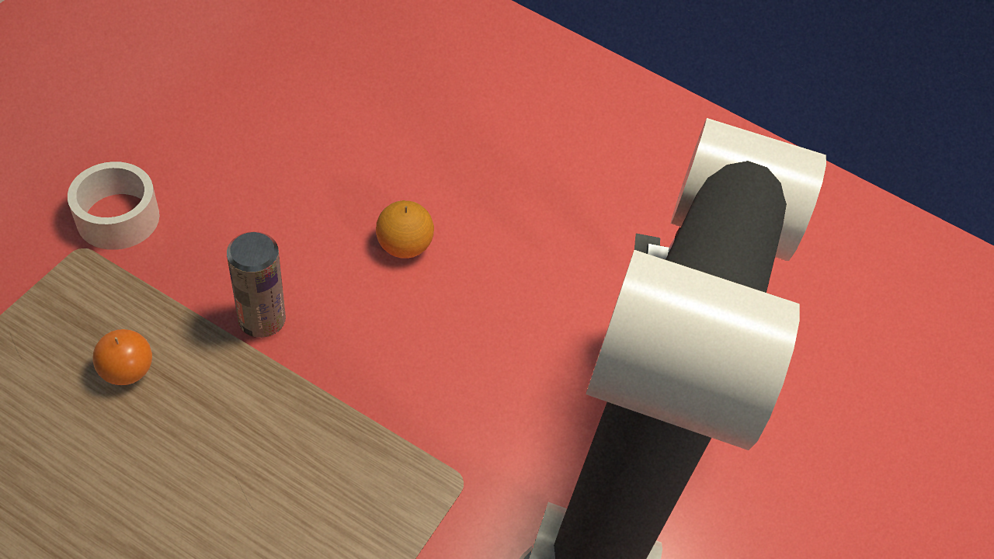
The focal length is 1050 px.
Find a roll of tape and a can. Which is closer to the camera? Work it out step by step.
Roll of tape: at (106, 186), depth ≈ 126.8 cm
Can: at (256, 283), depth ≈ 109.8 cm
Depths: 109.8 < 126.8
Closer: can
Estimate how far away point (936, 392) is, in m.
1.238
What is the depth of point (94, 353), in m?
1.103
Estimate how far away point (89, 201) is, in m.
1.262
